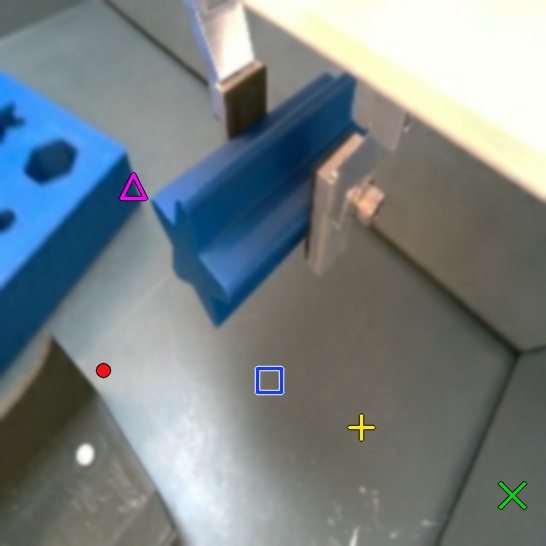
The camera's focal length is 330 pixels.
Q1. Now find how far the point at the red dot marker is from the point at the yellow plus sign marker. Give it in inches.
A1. 7.8 inches

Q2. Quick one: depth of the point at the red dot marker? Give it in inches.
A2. 10.0 inches

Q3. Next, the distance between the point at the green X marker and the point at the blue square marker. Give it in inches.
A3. 6.5 inches

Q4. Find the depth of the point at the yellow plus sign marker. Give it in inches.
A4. 9.6 inches

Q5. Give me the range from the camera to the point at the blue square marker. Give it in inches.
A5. 10.1 inches

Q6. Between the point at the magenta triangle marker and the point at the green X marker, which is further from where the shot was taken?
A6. the point at the magenta triangle marker

